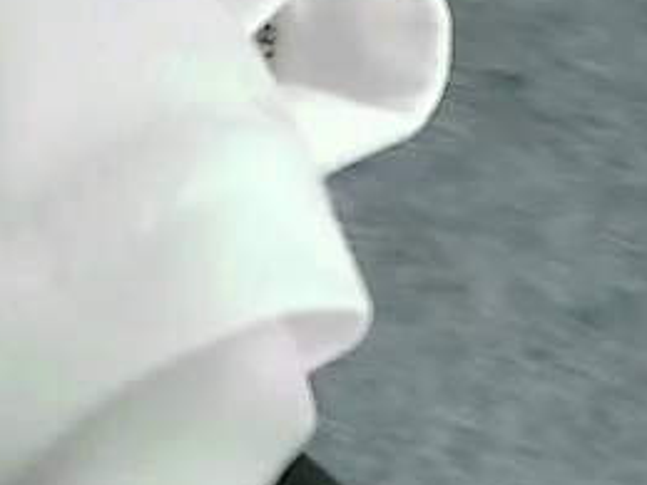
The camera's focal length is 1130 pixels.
need distance the surface at column 576, row 38 to the surface at column 513, row 18
Use metres. Digits only.
0.013
If you stretched a string from the surface at column 431, row 473 straight to the surface at column 394, row 327, how long would it be in metres? Digits only.
0.028
how far is it the surface at column 586, row 227 to the surface at column 449, row 476
Use metres. Digits only.
0.055
